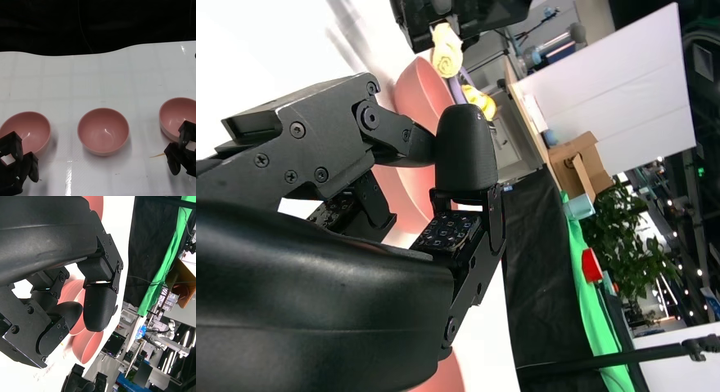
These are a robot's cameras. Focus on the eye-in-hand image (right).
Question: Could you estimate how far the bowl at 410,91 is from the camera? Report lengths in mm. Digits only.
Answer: 394

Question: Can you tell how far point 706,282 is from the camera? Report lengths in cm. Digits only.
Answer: 396.9

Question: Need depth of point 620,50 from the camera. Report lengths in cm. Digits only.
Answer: 192.8

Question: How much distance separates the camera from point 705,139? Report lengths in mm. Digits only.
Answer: 3864

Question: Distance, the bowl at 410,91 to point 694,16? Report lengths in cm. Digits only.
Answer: 445.2

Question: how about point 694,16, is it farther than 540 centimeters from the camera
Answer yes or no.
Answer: No.

